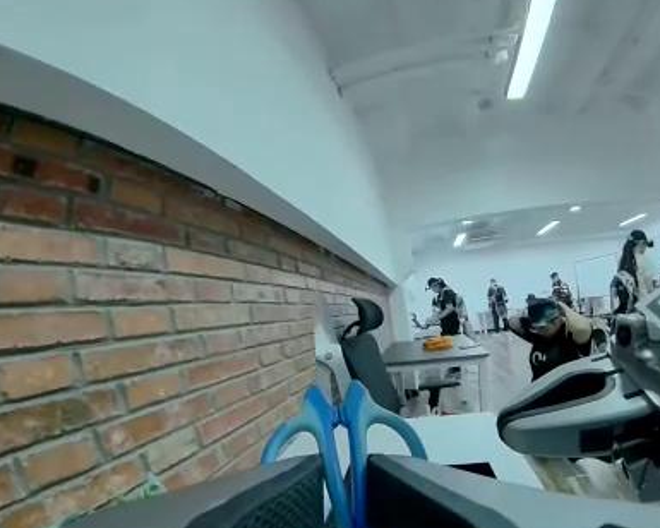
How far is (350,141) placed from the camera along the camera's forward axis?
1992 mm

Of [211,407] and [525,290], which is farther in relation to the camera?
[525,290]

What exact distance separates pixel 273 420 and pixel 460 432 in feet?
1.75

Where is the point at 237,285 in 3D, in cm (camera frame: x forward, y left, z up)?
(66.5, 24.3, -5.0)

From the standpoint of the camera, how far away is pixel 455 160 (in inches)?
120.20

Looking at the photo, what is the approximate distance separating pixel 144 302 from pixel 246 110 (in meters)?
0.51

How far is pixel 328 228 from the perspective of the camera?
1020 mm

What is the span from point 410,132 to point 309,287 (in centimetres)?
286.0

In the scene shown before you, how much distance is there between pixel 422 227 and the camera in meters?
3.23

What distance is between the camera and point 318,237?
3.559 feet

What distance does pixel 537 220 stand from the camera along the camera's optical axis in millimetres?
3693

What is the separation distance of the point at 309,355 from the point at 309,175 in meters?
0.67

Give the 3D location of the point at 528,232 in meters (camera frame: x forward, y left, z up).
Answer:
(3.809, -3.304, 0.700)

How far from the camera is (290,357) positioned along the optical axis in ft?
2.67

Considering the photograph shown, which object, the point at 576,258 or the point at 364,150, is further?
the point at 576,258

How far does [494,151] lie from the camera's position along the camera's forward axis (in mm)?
2876

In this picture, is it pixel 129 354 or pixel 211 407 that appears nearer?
pixel 129 354
